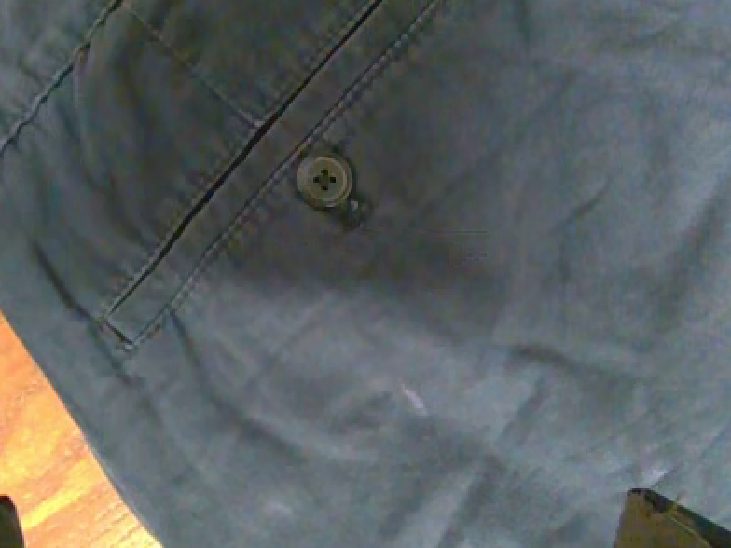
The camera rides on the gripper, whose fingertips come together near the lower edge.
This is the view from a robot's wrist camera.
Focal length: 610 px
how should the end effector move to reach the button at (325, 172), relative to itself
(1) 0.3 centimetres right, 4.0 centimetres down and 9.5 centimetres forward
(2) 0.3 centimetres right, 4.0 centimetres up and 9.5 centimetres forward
(2) 0.3 centimetres right, 4.0 centimetres up and 9.5 centimetres forward
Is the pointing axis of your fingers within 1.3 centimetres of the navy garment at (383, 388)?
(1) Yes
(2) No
(2) No
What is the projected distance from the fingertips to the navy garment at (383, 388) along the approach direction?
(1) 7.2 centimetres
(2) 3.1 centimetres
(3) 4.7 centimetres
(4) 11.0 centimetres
(1) 7.2 centimetres
